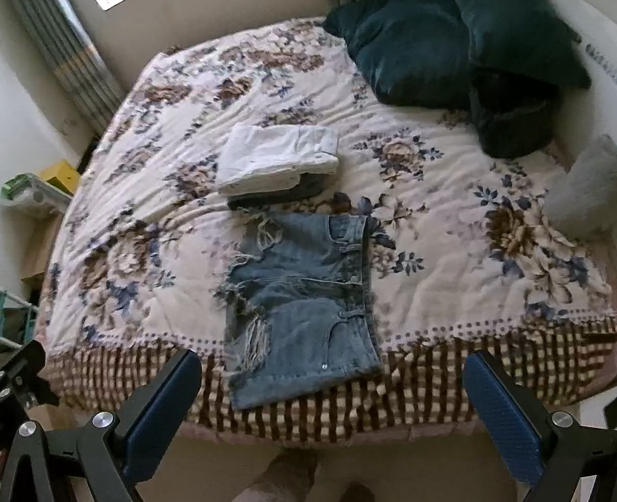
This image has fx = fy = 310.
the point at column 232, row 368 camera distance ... 60.8 centimetres
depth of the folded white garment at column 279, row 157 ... 75.7 centimetres
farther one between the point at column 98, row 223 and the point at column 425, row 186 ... the point at column 98, row 223
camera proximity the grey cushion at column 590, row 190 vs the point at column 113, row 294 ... the grey cushion at column 590, row 190
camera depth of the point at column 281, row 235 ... 76.1 centimetres
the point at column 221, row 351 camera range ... 64.1 centimetres
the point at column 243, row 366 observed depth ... 60.9 centimetres
